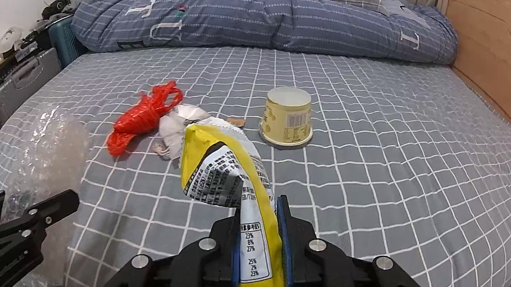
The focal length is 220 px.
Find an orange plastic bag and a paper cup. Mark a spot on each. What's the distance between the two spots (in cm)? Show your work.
Orange plastic bag: pixel (141, 120), depth ≈ 31.5 cm
Paper cup: pixel (289, 120), depth ≈ 30.5 cm
Gap in the image plane ≈ 23.4 cm
Depth gap = 31.5 - 30.5 = 1.0 cm
Distance = sqrt(gap in the image plane^2 + depth gap^2) = sqrt(23.4^2 + 1.0^2) = 23.4 cm
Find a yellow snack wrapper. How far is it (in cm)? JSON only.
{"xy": [245, 212], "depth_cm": 8.7}
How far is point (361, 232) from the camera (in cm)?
23.2
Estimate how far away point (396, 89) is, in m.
0.569
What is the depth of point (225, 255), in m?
0.071
